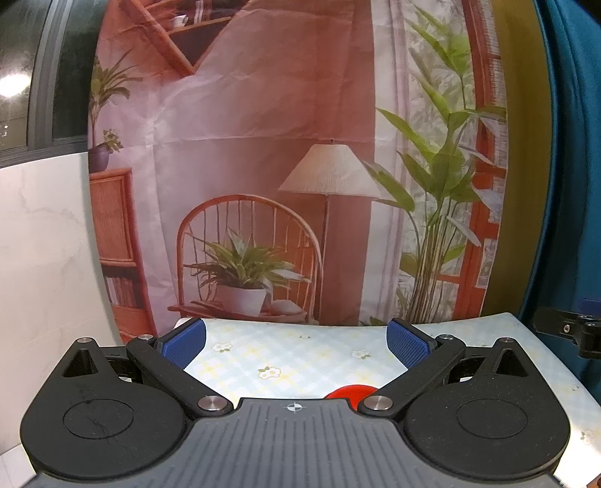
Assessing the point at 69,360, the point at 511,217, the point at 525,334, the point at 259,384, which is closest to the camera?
the point at 69,360

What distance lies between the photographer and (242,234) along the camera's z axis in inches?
28.47

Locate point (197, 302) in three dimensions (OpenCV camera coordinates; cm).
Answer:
(-29.6, 15.0, 80.7)

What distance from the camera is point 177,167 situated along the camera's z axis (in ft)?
2.234

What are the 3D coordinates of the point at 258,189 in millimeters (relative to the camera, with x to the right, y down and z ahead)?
(-90, -158, 681)

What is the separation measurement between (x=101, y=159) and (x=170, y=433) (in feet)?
3.006

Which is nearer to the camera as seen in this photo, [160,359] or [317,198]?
[160,359]

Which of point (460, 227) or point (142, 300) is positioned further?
point (142, 300)

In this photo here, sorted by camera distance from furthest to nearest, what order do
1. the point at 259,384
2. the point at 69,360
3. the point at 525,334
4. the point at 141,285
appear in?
the point at 141,285 > the point at 525,334 > the point at 259,384 > the point at 69,360

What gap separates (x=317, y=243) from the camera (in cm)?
71.2

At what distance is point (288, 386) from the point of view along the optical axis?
493 mm

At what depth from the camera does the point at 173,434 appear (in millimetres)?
46

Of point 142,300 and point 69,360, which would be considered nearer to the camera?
point 69,360

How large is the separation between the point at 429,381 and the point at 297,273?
2.229 ft

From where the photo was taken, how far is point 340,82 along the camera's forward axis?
1.896 feet

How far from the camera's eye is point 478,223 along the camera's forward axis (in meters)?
0.645

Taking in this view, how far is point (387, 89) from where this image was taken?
571 millimetres

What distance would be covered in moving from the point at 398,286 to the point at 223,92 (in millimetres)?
690

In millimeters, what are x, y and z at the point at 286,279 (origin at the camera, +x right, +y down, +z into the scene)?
(-22, 71, 752)

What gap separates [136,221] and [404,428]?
0.858 m

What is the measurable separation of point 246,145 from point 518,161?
0.766 m

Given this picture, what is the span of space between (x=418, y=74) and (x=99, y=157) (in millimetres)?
935

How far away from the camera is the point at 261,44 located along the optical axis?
0.559 meters
